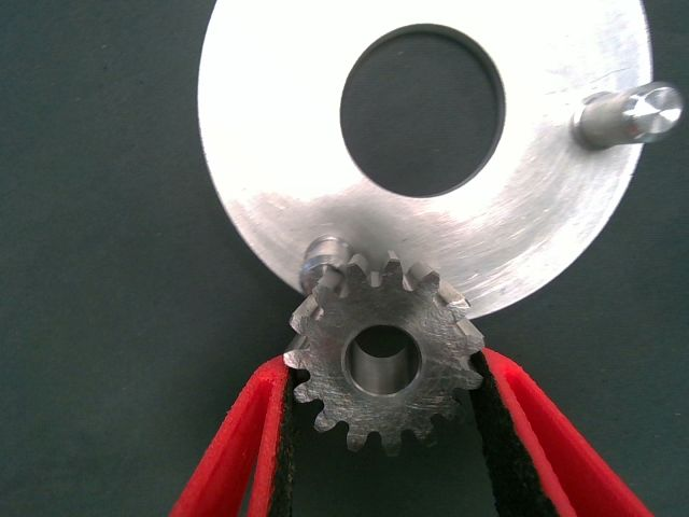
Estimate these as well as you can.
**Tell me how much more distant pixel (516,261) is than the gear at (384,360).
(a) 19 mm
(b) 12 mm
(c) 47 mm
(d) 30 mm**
(d) 30 mm

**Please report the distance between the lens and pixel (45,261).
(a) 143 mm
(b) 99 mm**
(a) 143 mm

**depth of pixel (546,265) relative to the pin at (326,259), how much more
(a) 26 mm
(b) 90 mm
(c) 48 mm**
(a) 26 mm

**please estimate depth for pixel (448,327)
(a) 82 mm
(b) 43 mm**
(a) 82 mm

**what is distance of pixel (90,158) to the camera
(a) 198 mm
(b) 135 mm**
(b) 135 mm

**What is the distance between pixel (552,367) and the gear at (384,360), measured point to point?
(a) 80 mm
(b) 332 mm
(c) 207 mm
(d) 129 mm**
(a) 80 mm

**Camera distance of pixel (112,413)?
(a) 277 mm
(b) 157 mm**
(b) 157 mm

